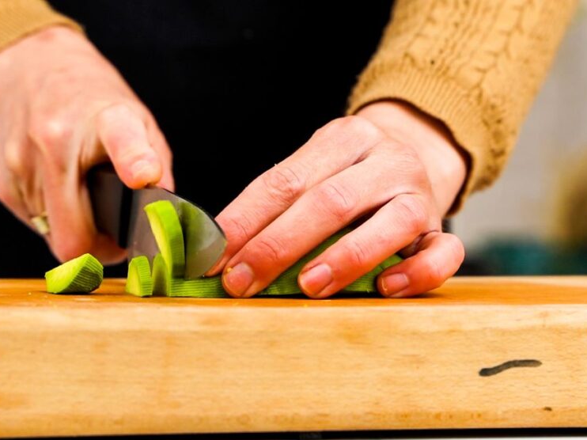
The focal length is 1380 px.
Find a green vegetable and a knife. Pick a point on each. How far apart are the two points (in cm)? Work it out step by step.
Green vegetable: pixel (214, 286), depth ≈ 69.6 cm
Knife: pixel (136, 225), depth ≈ 76.5 cm
Offset in the image plane ≈ 5.8 cm
Depth offset = 76.5 - 69.6 = 6.9 cm
Distance = √(offset in the image plane² + depth offset²) = √(5.8² + 6.9²) = 9.0 cm
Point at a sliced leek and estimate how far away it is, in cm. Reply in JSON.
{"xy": [75, 275], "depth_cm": 69.1}
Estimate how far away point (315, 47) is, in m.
0.99
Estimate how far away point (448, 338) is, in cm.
63.7
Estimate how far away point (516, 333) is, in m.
0.64
